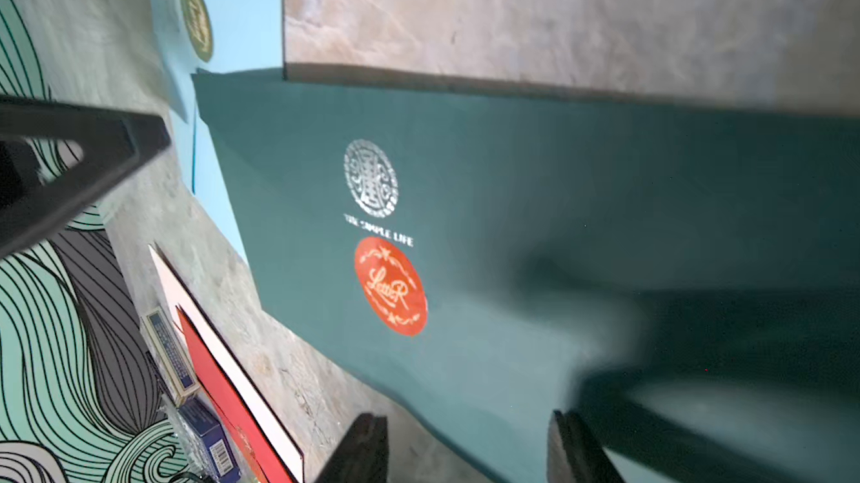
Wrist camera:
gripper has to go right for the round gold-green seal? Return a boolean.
false
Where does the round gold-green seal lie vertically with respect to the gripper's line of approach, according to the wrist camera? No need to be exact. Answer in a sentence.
Looking through the wrist camera, the vertical separation between the gripper's forward line and the round gold-green seal is 7 centimetres up.
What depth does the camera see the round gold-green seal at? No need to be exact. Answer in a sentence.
The distance from the camera to the round gold-green seal is 16 centimetres.
